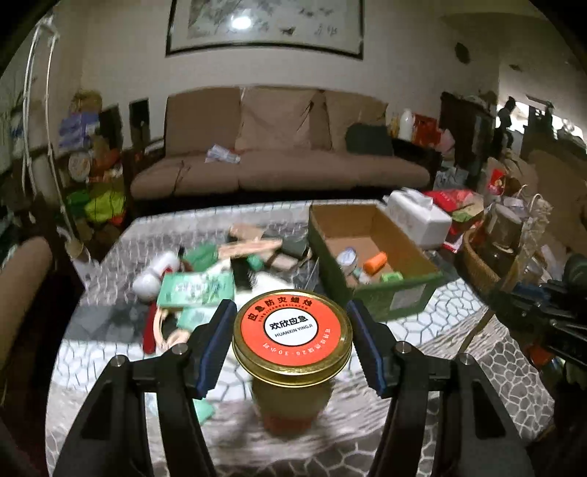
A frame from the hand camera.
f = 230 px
The point at [424, 90] is at a depth of 5.5 ft.
From where the picture was taken, the point at [406, 289] is about 1.0 ft away.
In camera coordinates, the point at [192, 72] has a depth of 4.1 ft.
The estimated distance from the point at [192, 72] to the point at [429, 102] is 7.7 ft.
In the depth comparison of the point at [120, 202] and the point at [398, 103], the closer one is the point at [120, 202].
